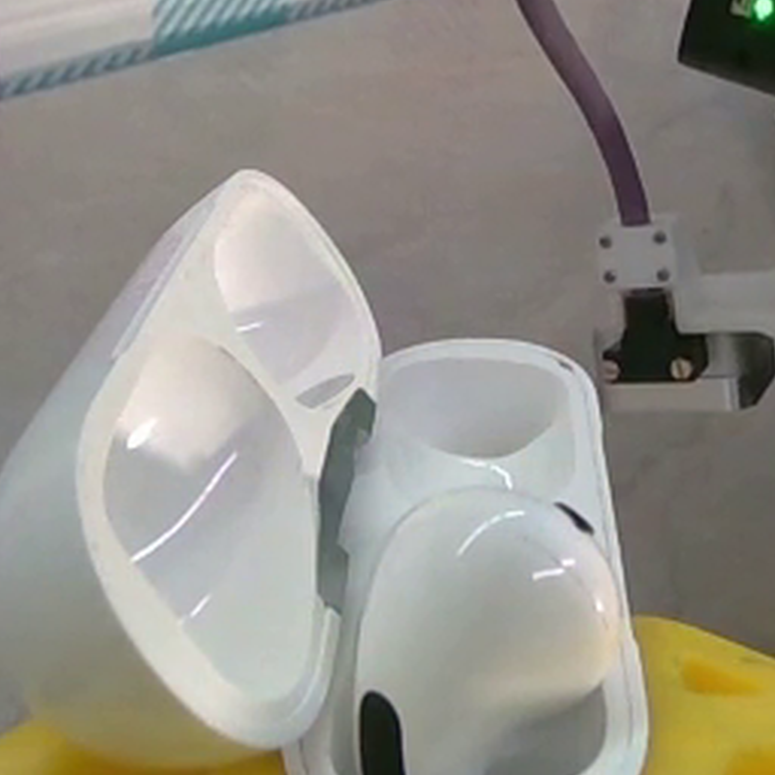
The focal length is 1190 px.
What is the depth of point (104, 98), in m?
0.560
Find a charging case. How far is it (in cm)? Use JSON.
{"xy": [207, 485], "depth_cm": 7.2}
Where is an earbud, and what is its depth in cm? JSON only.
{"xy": [488, 619], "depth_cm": 6.5}
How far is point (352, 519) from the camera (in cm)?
8.5
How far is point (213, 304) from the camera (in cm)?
8.4
